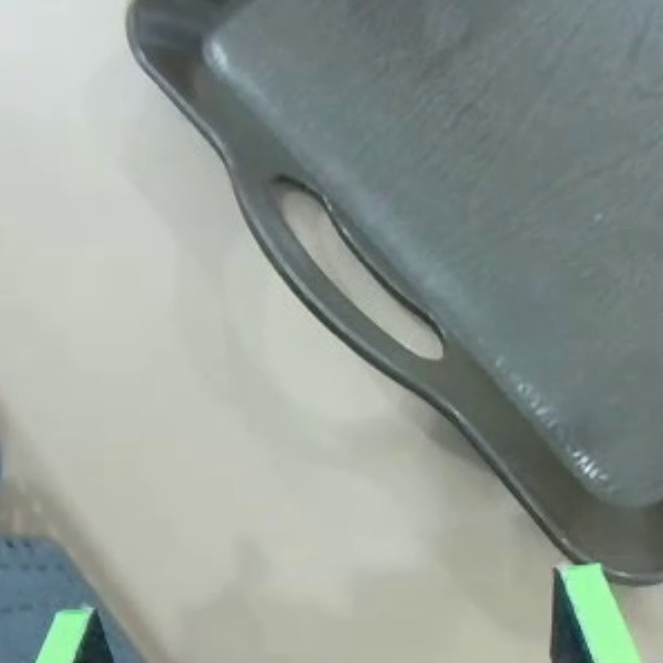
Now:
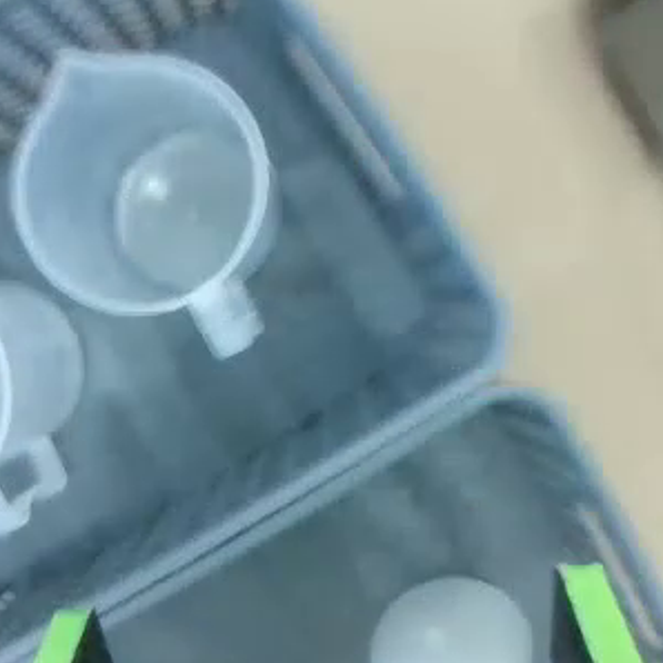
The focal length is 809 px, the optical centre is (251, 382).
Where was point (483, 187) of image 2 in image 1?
[49, 292]
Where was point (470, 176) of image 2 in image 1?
[35, 282]
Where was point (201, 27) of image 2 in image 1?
out of view
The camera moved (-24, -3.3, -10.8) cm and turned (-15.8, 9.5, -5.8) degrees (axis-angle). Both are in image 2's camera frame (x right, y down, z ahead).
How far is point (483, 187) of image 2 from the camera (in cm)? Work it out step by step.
Same point in image 1: (49, 292)
Lens distortion: too large to triangulate
Estimated depth ≈ 38.7 cm
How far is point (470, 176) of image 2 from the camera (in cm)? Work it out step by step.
Same point in image 1: (35, 282)
Lens distortion: too large to triangulate
Estimated depth ≈ 38.8 cm
